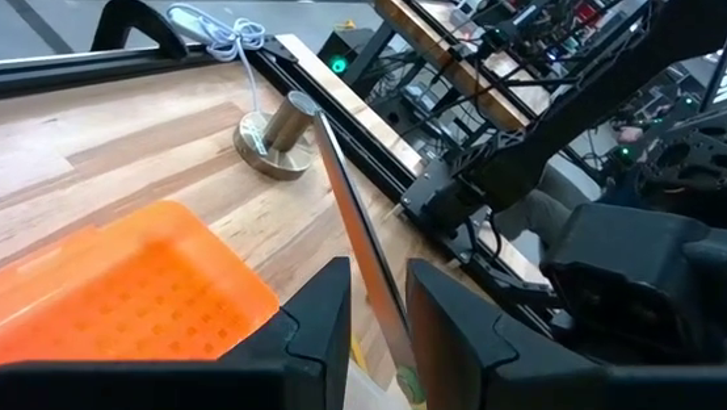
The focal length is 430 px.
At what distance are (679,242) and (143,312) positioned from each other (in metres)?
0.309

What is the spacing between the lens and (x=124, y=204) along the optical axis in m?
0.343

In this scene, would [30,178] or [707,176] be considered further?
[30,178]

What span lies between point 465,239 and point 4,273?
1.705 feet

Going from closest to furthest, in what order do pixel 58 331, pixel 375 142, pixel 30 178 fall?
pixel 58 331
pixel 30 178
pixel 375 142

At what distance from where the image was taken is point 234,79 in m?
0.558

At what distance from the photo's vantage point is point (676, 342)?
155mm

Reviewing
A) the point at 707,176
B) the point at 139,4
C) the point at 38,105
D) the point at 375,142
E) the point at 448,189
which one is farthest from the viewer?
the point at 375,142

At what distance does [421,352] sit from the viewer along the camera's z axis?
0.095m

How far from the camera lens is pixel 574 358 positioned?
60mm

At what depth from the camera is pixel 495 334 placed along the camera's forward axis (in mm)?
70

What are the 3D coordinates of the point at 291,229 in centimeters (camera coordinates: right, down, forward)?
(-7.6, 2.6, 44.9)

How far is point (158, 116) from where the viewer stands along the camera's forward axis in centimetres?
43.1

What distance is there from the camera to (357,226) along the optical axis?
0.116 meters

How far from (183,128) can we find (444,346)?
0.430 meters

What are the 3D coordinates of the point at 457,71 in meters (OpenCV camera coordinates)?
(0.339, -0.484, 1.558)

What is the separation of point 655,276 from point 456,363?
0.101 m

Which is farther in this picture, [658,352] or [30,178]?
[30,178]

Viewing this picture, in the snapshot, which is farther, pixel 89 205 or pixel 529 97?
pixel 529 97

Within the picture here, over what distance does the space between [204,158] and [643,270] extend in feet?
1.299

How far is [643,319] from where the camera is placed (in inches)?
6.17

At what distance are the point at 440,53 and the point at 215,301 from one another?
4.604 feet

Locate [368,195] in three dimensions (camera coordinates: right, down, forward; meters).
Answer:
(0.006, -0.013, 0.582)
